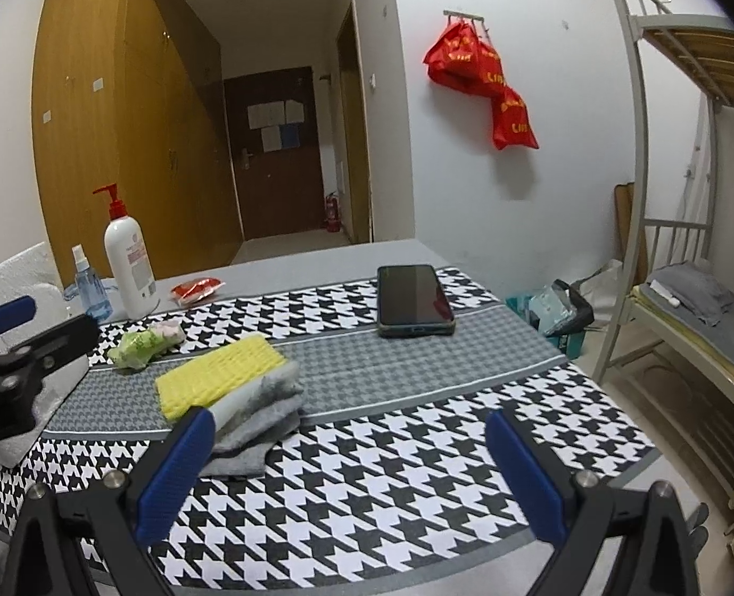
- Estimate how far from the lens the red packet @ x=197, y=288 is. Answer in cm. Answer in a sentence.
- The camera is separated from the red packet @ x=197, y=288 by 40.7 cm.
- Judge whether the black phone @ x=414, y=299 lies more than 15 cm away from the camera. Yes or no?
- yes
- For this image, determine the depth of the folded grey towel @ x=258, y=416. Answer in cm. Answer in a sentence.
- The camera is separated from the folded grey towel @ x=258, y=416 by 19.5 cm.
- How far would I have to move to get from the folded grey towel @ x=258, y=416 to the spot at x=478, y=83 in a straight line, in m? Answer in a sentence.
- The spot at x=478, y=83 lies at a distance from the folded grey towel @ x=258, y=416 of about 1.391 m.
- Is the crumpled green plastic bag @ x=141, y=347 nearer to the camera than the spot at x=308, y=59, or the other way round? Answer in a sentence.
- Of the spot at x=308, y=59 and the crumpled green plastic bag @ x=141, y=347, the one in front from the camera's view is the crumpled green plastic bag @ x=141, y=347.
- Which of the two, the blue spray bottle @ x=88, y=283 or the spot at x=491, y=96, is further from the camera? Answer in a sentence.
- Measured from the camera, the farther of the blue spray bottle @ x=88, y=283 and the spot at x=491, y=96 is the spot at x=491, y=96.
